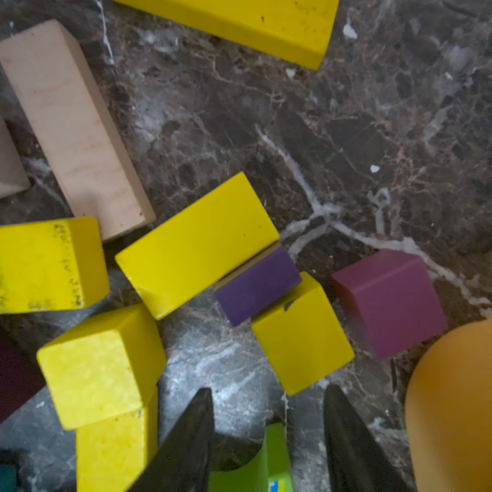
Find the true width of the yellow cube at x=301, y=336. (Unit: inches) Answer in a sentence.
To fit around the yellow cube at x=301, y=336, the fingers should spread 1.2 in.
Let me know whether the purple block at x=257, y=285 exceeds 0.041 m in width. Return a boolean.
False
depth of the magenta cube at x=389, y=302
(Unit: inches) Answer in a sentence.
The distance between the lens and the magenta cube at x=389, y=302 is 4.1 in.
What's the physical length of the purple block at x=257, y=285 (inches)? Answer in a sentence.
The physical length of the purple block at x=257, y=285 comes to roughly 1.2 in.
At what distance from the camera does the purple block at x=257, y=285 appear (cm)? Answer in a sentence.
In this image, the depth of the purple block at x=257, y=285 is roughly 10.0 cm.
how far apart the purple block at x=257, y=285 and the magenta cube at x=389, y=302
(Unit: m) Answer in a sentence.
The distance of the purple block at x=257, y=285 from the magenta cube at x=389, y=302 is about 0.050 m.
